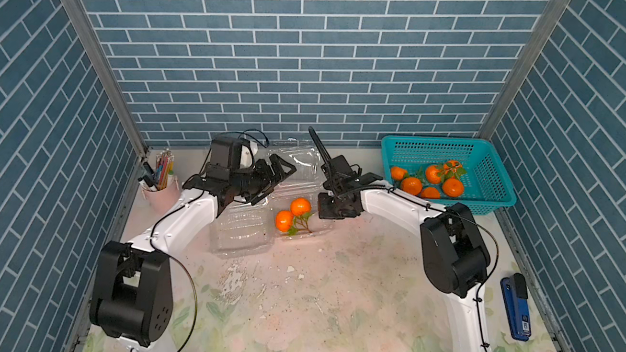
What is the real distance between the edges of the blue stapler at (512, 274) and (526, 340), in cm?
14.9
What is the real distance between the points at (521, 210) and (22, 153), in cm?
127.1
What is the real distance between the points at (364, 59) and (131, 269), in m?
0.814
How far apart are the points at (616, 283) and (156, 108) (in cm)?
127.3
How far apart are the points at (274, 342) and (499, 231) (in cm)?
72.1
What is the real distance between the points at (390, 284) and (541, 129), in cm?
58.6
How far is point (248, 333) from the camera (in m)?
0.841
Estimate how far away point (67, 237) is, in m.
0.865
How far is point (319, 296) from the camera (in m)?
0.895
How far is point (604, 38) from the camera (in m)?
0.764
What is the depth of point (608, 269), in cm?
75.2
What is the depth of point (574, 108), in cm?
84.2
